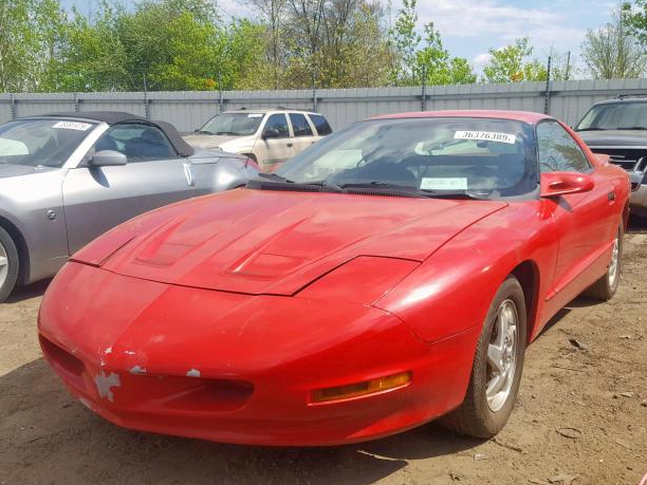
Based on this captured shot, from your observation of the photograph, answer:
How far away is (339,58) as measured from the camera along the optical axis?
104 feet

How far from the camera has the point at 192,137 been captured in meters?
11.3

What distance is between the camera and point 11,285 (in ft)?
14.8

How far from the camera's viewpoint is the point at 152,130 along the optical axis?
599 centimetres

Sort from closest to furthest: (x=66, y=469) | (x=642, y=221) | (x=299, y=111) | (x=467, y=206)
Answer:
(x=66, y=469), (x=467, y=206), (x=642, y=221), (x=299, y=111)

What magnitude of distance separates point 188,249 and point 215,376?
30.6 inches

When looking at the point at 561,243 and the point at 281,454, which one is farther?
the point at 561,243

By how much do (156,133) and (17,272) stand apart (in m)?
2.02

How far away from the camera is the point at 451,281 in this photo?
2.23 meters

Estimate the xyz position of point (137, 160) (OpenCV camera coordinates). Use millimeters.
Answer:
(-1680, -747, 5665)

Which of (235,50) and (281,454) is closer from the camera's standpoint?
(281,454)

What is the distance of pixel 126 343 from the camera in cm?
209

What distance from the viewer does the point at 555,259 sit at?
3.12 metres

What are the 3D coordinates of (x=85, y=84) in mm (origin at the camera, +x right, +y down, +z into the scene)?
(-13741, -9141, 36033)

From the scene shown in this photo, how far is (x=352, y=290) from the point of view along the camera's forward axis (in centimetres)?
214

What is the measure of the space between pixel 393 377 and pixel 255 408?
0.46 metres

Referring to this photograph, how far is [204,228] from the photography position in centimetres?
283

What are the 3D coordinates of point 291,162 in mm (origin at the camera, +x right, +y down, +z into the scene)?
(-198, -495, 3855)

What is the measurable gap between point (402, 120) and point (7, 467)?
2.76 metres

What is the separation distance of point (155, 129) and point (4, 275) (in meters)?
2.15

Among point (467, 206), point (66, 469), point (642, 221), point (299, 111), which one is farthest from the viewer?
point (299, 111)

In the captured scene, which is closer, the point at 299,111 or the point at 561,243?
the point at 561,243

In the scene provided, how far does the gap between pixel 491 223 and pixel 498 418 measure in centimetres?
82
